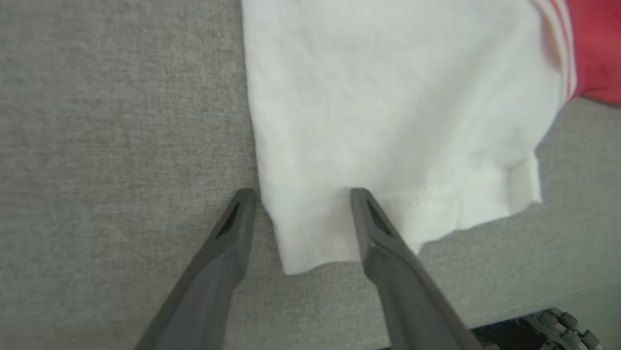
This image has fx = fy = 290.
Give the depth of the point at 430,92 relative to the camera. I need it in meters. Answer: 0.110 meters
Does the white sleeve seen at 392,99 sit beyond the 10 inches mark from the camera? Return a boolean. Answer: False
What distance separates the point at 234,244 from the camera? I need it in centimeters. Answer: 7.9 centimeters
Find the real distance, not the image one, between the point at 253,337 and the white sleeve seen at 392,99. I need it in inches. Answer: 4.3 inches
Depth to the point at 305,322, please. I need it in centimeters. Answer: 11.9 centimeters
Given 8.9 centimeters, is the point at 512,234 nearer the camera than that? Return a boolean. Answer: False
